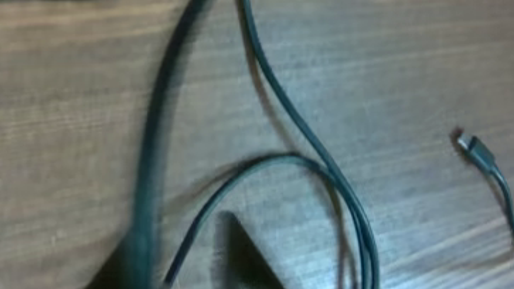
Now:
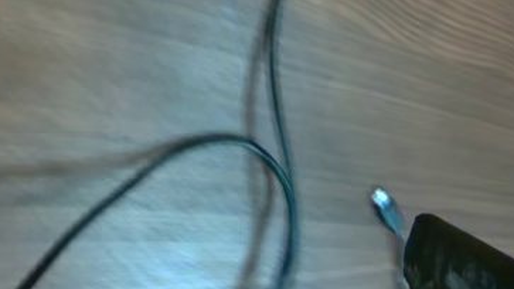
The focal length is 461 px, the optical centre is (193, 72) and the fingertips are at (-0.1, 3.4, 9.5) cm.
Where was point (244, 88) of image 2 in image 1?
[259, 102]
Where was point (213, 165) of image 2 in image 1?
[259, 184]
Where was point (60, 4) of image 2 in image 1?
[55, 96]
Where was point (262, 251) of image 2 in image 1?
[348, 248]
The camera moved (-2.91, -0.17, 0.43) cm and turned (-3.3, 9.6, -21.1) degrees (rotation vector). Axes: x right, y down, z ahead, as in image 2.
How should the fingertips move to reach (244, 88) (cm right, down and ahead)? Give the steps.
Match in image 1: (259, 102)
Lens distortion: small
Corrected for the turn = (259, 102) rotated by (3.3, -9.6, 21.1) degrees = (173, 83)
Parallax in x = 173 - 244 = -71 px
Pixels from centre = 173 - 193 = -20 px
Depth = (focal length * move right - pixels from centre * move ahead) / parallax = (461 * (-2.91) - (-20) * 0.43) / (-71) = (-1341.51 - (-8.6)) / (-71) = -1332.91 / (-71) = 18.8 cm
Right of the camera = (x - centre x) * depth / focal length = (244 - 193) * 18.8 / 461 = 2.1 cm
Down from the camera = (y - centre y) * depth / focal length = (88 - 72) * 18.8 / 461 = 0.7 cm
From the fingertips = (right, down, depth) - fingertips = (2.1, 0.7, 18.8) - (-0.1, 3.4, 9.5) = (2.2, -2.7, 9.3) cm
Between the fingers? no
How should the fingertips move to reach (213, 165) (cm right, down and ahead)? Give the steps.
Match in image 1: (259, 184)
Lens distortion: small
Corrected for the turn = (259, 184) rotated by (3.3, -9.6, 21.1) degrees = (144, 158)
Parallax in x = 144 - 213 = -69 px
Pixels from centre = 144 - 193 = -49 px
Depth = (focal length * move right - pixels from centre * move ahead) / parallax = (461 * (-2.91) - (-49) * 0.43) / (-69) = (-1341.51 - (-21.07)) / (-69) = -1320.44 / (-69) = 19.1 cm
Right of the camera = (x - centre x) * depth / focal length = (213 - 193) * 19.1 / 461 = 0.8 cm
Down from the camera = (y - centre y) * depth / focal length = (165 - 72) * 19.1 / 461 = 3.9 cm
From the fingertips = (right, down, depth) - fingertips = (0.8, 3.9, 19.1) - (-0.1, 3.4, 9.5) = (0.9, 0.5, 9.6) cm
Between the fingers? no
